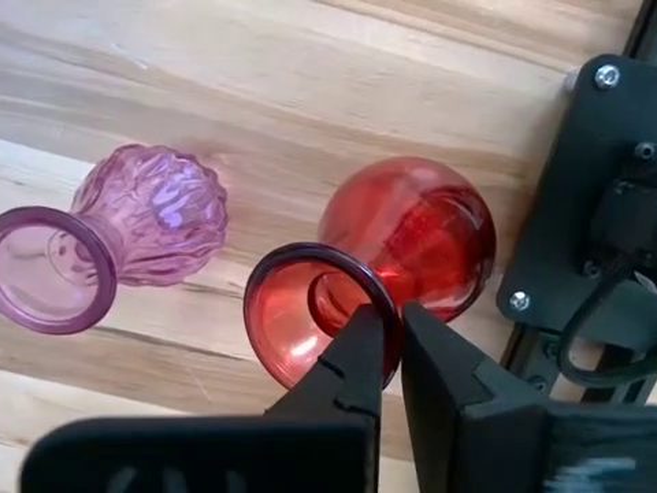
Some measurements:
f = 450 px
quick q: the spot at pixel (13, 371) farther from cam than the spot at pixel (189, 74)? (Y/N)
Y.
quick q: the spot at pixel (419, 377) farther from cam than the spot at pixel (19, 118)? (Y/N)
N.
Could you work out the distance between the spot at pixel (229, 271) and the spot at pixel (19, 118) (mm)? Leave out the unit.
127
